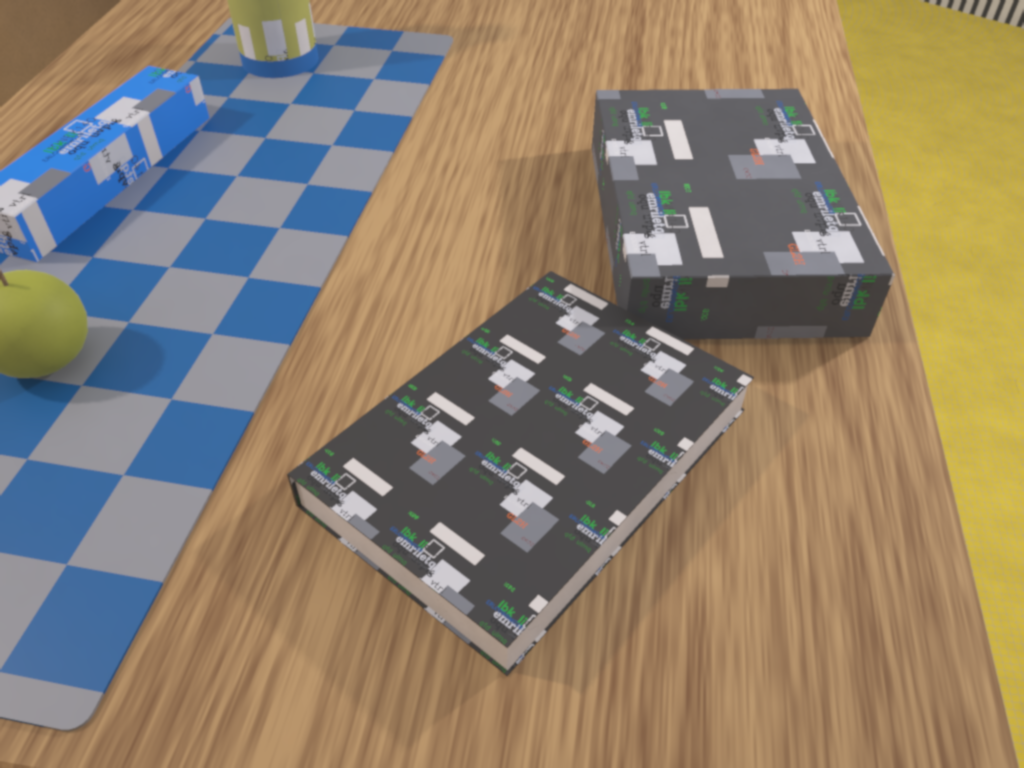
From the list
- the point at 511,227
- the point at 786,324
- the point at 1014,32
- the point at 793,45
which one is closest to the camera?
the point at 786,324

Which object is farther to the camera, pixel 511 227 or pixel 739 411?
pixel 511 227

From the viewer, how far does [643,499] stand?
41.2 cm

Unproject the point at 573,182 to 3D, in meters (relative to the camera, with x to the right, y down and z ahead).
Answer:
(0.045, -0.146, 0.634)

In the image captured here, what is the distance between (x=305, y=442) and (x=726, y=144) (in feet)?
1.105

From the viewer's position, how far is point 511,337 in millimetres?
481

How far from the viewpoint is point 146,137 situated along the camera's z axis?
2.062 feet

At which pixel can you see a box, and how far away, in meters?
(95, 159), 0.588 meters

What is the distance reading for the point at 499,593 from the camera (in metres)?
0.371

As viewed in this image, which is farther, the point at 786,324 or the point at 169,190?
the point at 169,190

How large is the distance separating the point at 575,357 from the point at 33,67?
1.915 m

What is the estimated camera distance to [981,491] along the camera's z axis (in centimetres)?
124.2

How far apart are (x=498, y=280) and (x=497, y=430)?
0.151 m

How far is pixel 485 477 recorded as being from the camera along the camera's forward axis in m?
0.414

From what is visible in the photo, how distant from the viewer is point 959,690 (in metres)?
0.370

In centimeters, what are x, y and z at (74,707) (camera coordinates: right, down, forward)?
(-18.1, 13.4, 36.1)

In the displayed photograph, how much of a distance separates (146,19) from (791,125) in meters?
0.603

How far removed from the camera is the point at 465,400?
1.471ft
